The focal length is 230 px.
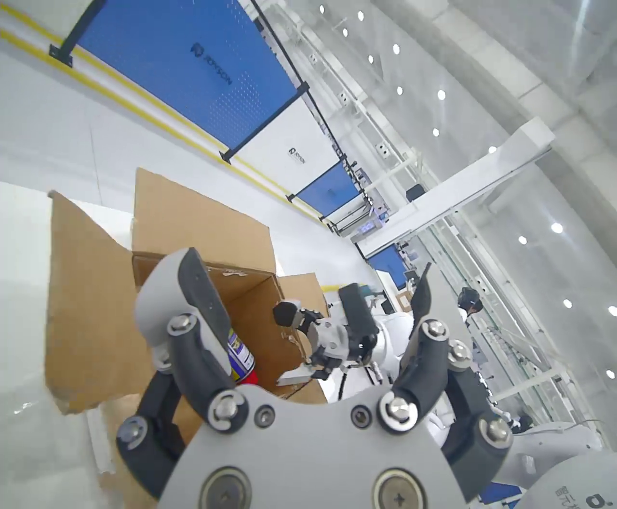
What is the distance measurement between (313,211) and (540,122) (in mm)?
5422

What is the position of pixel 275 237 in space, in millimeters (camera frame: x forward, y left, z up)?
(2722, 439, 211)

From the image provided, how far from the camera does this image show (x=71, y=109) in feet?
3.825

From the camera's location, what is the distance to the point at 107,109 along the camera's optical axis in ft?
4.588

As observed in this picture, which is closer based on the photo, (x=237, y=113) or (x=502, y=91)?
(x=237, y=113)

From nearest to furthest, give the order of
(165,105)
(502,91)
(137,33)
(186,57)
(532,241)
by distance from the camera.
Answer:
(137,33)
(186,57)
(165,105)
(502,91)
(532,241)

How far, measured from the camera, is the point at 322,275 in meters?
3.392

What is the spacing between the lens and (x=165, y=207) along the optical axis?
1.056 ft

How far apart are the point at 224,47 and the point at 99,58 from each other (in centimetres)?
85.2

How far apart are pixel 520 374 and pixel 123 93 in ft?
33.539

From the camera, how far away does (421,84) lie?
266.56 inches

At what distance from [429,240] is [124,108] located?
7878 mm

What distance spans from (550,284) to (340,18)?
34.411ft

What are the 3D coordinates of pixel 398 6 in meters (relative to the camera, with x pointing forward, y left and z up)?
(6.295, -2.522, 7.453)

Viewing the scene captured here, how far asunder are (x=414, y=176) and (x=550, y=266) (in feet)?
15.670

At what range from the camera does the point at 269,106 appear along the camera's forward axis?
7.298 feet

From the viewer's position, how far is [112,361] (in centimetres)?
17.4

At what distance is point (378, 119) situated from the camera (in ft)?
23.284

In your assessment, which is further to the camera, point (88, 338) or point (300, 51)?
point (300, 51)

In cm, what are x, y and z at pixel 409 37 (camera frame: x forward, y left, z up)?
(667.4, -293.6, 673.1)

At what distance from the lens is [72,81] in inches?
49.03

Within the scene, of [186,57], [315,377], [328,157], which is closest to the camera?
[315,377]

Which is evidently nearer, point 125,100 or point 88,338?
point 88,338
